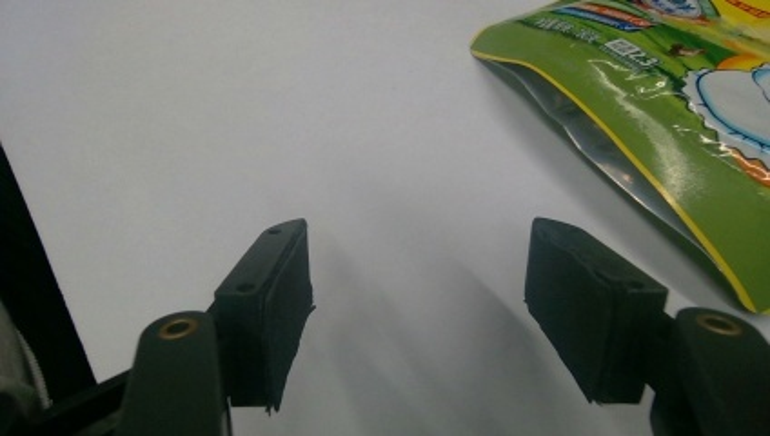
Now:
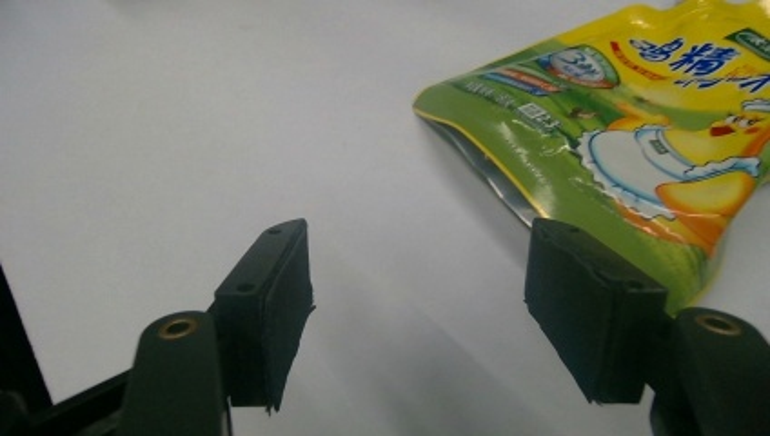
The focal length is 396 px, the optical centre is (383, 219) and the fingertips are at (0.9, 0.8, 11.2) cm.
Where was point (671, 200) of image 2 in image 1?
out of view
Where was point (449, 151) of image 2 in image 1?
[514, 97]
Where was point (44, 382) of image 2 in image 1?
[86, 356]
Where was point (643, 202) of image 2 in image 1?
[768, 153]
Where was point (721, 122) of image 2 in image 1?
out of view
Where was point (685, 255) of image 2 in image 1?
out of view
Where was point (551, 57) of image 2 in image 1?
out of view
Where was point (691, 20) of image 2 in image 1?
out of view
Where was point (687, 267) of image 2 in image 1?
out of view
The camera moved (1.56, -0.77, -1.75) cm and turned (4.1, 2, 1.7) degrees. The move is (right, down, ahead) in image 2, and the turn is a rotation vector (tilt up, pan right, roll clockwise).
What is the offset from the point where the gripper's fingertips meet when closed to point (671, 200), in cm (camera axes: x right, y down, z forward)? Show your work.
Match in image 1: out of view, so can't triangulate
Estimated depth ≈ 12.9 cm
Right of the camera = (x - centre x) · depth / focal length = (671 - 383) · 12.9 / 396 = 9.4 cm
Down from the camera = (y - centre y) · depth / focal length = (200 - 219) · 12.9 / 396 = -0.6 cm
From the fingertips = (right, down, depth) - fingertips = (9.4, -0.6, 12.9) - (0.9, 0.8, 11.2) = (8.5, -1.4, 1.7) cm
Between the fingers? no
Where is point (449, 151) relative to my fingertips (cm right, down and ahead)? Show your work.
Match in image 1: (514, 97)
Lens distortion: small
Corrected for the turn = (514, 97) rotated by (-4.1, -2, -1.7) degrees = (493, 125)
Parallax in x = 493 - 449 = 44 px
Pixels from centre = 493 - 383 = 110 px
Depth = (focal length · move right - pixels from centre · move ahead) / parallax = (396 · 1.56 - 110 · (-1.75)) / 44 = (617.76 - (-192.5)) / 44 = 810.26 / 44 = 18.4 cm
Right of the camera = (x - centre x) · depth / focal length = (449 - 383) · 18.4 / 396 = 3.1 cm
Down from the camera = (y - centre y) · depth / focal length = (151 - 219) · 18.4 / 396 = -3.2 cm
From the fingertips = (right, down, depth) - fingertips = (3.1, -3.2, 18.4) - (0.9, 0.8, 11.2) = (2.2, -4.0, 7.2) cm
Between the fingers? no
